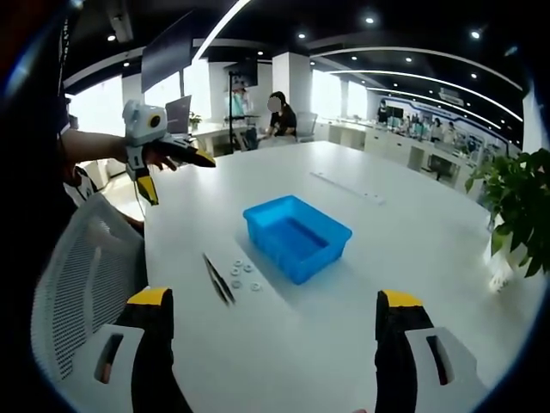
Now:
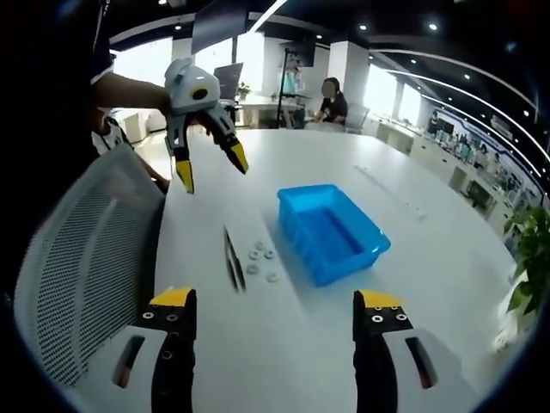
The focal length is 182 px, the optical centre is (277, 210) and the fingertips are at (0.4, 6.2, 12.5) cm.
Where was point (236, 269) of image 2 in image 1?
[222, 286]
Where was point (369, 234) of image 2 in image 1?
[333, 230]
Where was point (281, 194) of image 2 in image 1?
[246, 214]
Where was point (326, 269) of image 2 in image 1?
[300, 269]
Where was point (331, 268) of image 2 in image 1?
[304, 267]
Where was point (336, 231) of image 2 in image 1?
[303, 235]
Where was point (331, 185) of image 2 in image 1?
[290, 196]
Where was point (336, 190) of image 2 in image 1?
[295, 200]
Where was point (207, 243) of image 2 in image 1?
[191, 270]
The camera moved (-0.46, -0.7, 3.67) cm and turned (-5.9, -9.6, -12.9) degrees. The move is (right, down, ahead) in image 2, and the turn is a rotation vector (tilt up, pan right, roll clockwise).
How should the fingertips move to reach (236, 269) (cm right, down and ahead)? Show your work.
In image 1: (222, 286)
Lens distortion: too large to triangulate
Depth ≈ 23.7 cm
Right of the camera ≈ -5.6 cm
Down from the camera ≈ 8.0 cm
From the fingertips = (right, down, depth) - fingertips = (-5.6, 8.0, 23.7) - (0.4, 6.2, 12.5) = (-6.0, 1.8, 11.2) cm
Between the fingers? no
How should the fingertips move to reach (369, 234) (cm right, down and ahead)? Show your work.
In image 1: (333, 230)
Lens distortion: small
With the camera's turn undone = (333, 230) rotated by (5.9, 9.6, 12.9) degrees = (363, 228)
Shift in x = 363 - 369 = -6 px, too small to triangulate
Depth ≈ 25.9 cm
Right of the camera ≈ 14.6 cm
Down from the camera ≈ 3.8 cm
From the fingertips = (right, down, depth) - fingertips = (14.6, 3.8, 25.9) - (0.4, 6.2, 12.5) = (14.2, -2.4, 13.4) cm
Between the fingers? no
